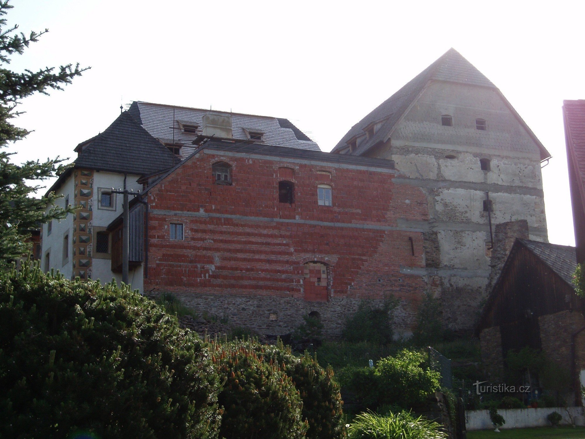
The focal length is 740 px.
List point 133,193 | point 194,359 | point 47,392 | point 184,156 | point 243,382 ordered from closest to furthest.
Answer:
point 47,392 → point 194,359 → point 243,382 → point 133,193 → point 184,156

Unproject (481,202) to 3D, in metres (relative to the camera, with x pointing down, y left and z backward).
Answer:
(-0.91, -10.41, -40.62)

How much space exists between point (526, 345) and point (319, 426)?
1703 cm

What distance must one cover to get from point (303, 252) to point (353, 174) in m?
5.16

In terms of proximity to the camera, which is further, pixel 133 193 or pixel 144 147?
pixel 144 147

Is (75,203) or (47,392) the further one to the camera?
(75,203)

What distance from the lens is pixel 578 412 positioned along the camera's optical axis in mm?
24672

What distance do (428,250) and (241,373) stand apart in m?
27.6

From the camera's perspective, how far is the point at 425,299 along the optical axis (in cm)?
3762

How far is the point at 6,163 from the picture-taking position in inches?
543

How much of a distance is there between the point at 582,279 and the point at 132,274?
22.4 m

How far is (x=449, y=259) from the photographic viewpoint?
39.1m

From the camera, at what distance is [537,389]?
90.2ft

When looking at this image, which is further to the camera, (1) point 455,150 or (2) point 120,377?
(1) point 455,150

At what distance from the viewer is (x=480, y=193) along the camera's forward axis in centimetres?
4078

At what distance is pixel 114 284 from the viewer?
1054 cm

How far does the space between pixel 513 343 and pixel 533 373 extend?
1.55m

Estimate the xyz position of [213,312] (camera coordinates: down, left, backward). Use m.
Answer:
(4.20, 3.55, -33.22)

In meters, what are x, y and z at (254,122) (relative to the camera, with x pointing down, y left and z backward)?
(-6.43, 2.49, -48.75)

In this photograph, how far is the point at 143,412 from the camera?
30.2ft

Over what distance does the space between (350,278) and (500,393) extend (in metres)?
10.7

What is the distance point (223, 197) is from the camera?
1377 inches

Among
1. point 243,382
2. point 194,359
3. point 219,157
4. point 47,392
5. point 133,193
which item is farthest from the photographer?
point 219,157
